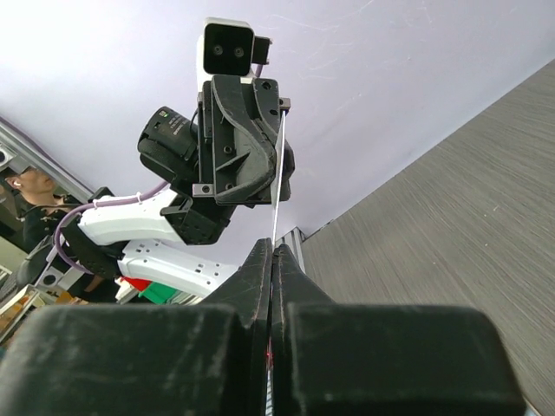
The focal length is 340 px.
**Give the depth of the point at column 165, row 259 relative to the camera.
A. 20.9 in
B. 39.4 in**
A.

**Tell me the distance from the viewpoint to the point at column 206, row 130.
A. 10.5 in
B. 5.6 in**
A.

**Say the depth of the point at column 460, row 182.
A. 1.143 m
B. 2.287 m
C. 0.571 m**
C.

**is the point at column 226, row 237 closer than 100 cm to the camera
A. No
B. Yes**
B.

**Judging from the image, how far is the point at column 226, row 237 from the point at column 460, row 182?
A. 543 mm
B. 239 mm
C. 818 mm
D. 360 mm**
A.

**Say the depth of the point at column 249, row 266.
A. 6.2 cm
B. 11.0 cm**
B.

